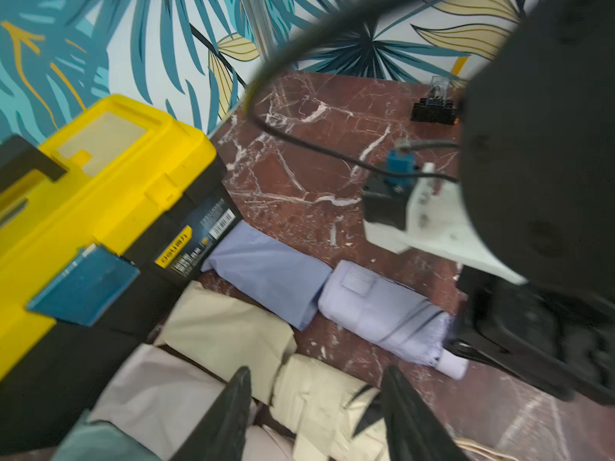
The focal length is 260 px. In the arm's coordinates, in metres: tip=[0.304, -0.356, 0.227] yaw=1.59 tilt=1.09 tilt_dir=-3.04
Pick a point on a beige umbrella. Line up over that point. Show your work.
Beige umbrella: at (319, 394)
Going straight down, the gripper lands at: (345, 403)
Offset right in the picture ≈ -0.023 m
Offset up in the picture ≈ 0.007 m
Picture right, in the arm's axes = (cos(yaw), sin(yaw)) = (cos(1.59), sin(1.59)) = (-0.019, 1.000)
Picture up, in the arm's axes = (-sin(yaw), cos(yaw)) = (-1.000, -0.019)
Move = offset right * picture right + offset up * picture up = -0.023 * (-0.019, 1.000) + 0.007 * (-1.000, -0.019) = (-0.007, -0.023) m
Target = tip + move = (0.304, -0.356) + (-0.007, -0.023) = (0.297, -0.379) m
Length of the move = sqrt((-0.007)^2 + (-0.023)^2) = 0.024 m
Lined up before moving (within 0.02 m)? 0.024 >= 0.02, so no
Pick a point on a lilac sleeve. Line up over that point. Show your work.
Lilac sleeve: at (268, 271)
Going straight down, the gripper lands at: (345, 403)
Offset right in the picture ≈ -0.091 m
Offset up in the picture ≈ 0.138 m
Picture right, in the arm's axes = (cos(yaw), sin(yaw)) = (cos(1.59), sin(1.59)) = (-0.019, 1.000)
Picture up, in the arm's axes = (-sin(yaw), cos(yaw)) = (-1.000, -0.019)
Move = offset right * picture right + offset up * picture up = -0.091 * (-0.019, 1.000) + 0.138 * (-1.000, -0.019) = (-0.136, -0.094) m
Target = tip + move = (0.304, -0.356) + (-0.136, -0.094) = (0.168, -0.450) m
Length of the move = sqrt((-0.136)^2 + (-0.094)^2) = 0.165 m
Lined up before moving (within 0.02 m)? 0.165 >= 0.02, so no
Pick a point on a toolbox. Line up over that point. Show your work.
Toolbox: at (68, 191)
Going straight down, the gripper lands at: (345, 403)
Offset right in the picture ≈ -0.240 m
Offset up in the picture ≈ 0.154 m
Picture right, in the arm's axes = (cos(yaw), sin(yaw)) = (cos(1.59), sin(1.59)) = (-0.019, 1.000)
Picture up, in the arm's axes = (-sin(yaw), cos(yaw)) = (-1.000, -0.019)
Move = offset right * picture right + offset up * picture up = -0.240 * (-0.019, 1.000) + 0.154 * (-1.000, -0.019) = (-0.149, -0.243) m
Target = tip + move = (0.304, -0.356) + (-0.149, -0.243) = (0.155, -0.599) m
Length of the move = sqrt((-0.149)^2 + (-0.243)^2) = 0.285 m
Lined up before moving (within 0.02 m)? 0.285 >= 0.02, so no
